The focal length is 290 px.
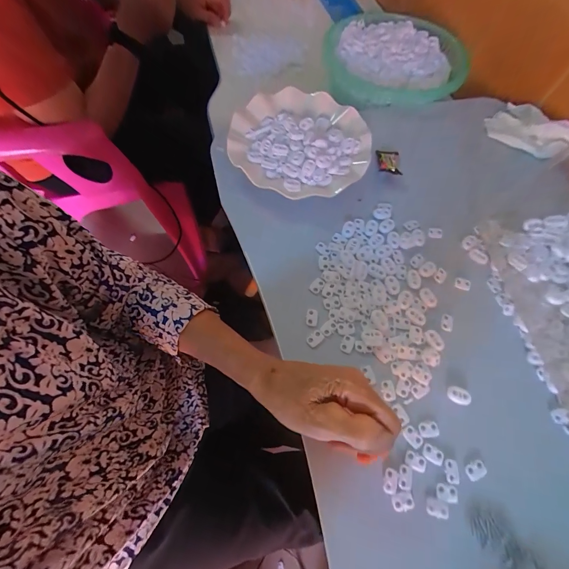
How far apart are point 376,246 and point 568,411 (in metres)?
0.244

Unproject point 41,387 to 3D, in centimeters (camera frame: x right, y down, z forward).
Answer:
(-16.9, 7.1, 20.4)

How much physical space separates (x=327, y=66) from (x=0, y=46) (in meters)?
0.527

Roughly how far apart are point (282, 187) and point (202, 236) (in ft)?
2.626

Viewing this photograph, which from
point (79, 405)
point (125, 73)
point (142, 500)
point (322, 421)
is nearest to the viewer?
point (322, 421)

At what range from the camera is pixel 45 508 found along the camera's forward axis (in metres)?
0.221

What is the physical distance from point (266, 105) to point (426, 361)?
1.346 ft

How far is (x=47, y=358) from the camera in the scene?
208 millimetres

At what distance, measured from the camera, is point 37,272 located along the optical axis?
216mm

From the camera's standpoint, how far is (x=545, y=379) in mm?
299

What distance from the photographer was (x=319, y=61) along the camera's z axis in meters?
0.584

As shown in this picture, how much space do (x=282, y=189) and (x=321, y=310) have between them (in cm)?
15.1

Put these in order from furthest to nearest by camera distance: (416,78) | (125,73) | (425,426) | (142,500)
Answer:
(125,73) → (416,78) → (142,500) → (425,426)

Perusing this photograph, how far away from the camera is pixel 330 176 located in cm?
36.4

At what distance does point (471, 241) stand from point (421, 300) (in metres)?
0.112

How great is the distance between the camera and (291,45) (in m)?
0.636

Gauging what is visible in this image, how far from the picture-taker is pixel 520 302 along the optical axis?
32.7cm

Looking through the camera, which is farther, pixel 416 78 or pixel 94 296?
pixel 416 78

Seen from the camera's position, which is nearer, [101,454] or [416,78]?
[101,454]

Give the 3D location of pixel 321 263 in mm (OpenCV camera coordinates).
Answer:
(42, -24, 337)

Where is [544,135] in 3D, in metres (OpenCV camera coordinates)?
(0.363, -0.208, 0.410)

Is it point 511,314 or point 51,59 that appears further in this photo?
point 51,59

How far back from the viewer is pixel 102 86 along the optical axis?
0.623 metres
